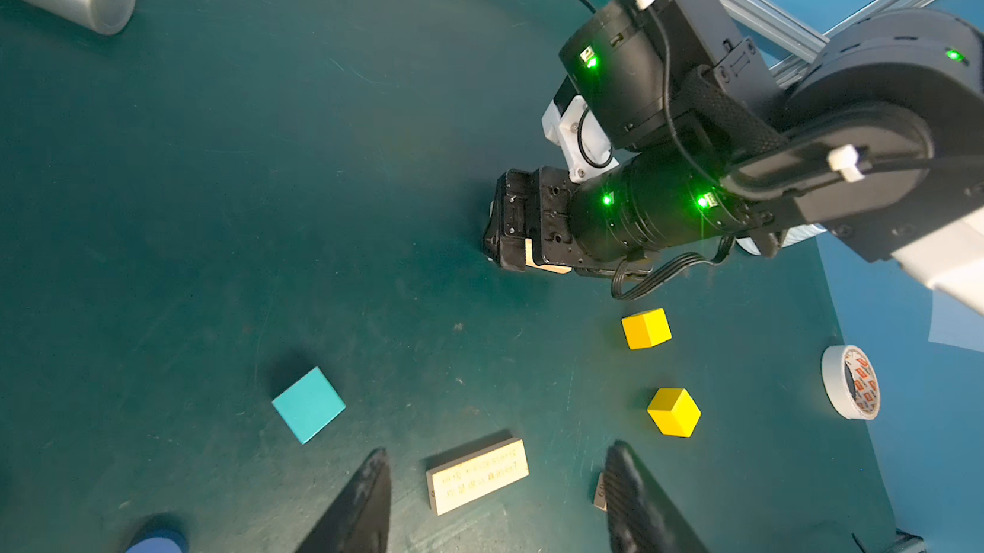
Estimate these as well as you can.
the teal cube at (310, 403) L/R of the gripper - left
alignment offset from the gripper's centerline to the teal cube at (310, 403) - left: 10.9 cm / down: 10.2 cm
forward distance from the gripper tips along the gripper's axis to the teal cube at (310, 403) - 11.1 cm
